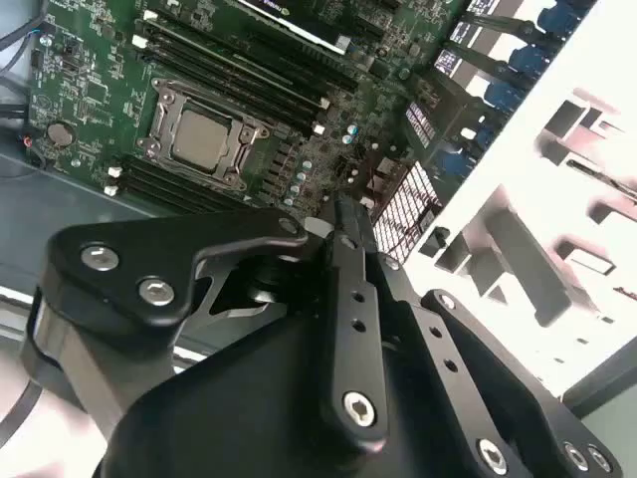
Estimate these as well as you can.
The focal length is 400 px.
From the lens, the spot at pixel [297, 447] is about 62 mm away.
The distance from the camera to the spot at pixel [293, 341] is 83 mm.
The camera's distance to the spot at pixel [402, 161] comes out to 323 mm.
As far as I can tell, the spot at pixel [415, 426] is 74 mm from the camera.
